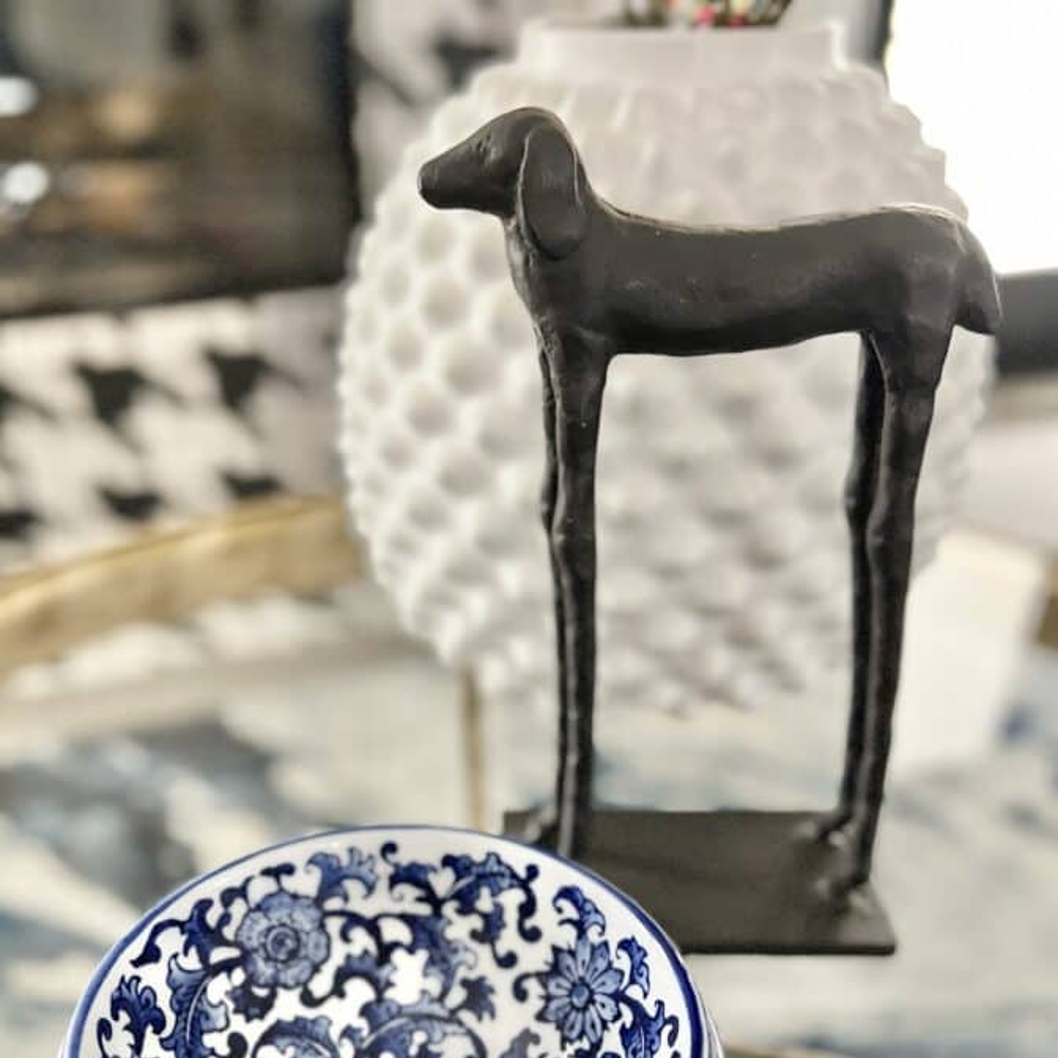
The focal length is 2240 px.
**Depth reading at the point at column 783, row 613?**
That's 842 millimeters.

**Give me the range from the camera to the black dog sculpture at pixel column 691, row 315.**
Somewhere near 672 millimeters.

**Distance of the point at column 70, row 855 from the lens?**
That's 939 millimeters.

